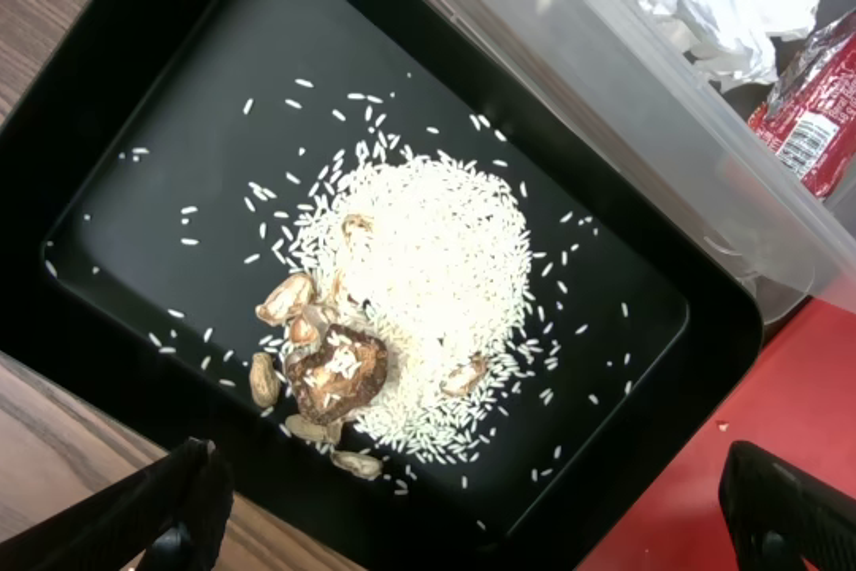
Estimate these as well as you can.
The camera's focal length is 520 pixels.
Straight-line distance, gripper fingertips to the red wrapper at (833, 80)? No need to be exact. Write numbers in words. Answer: Two hundred thirty-one millimetres
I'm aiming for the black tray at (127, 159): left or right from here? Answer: Left
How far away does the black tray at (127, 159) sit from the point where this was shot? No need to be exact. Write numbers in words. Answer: Two hundred six millimetres
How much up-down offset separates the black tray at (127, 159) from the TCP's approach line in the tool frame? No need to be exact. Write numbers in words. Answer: Up twenty-eight millimetres
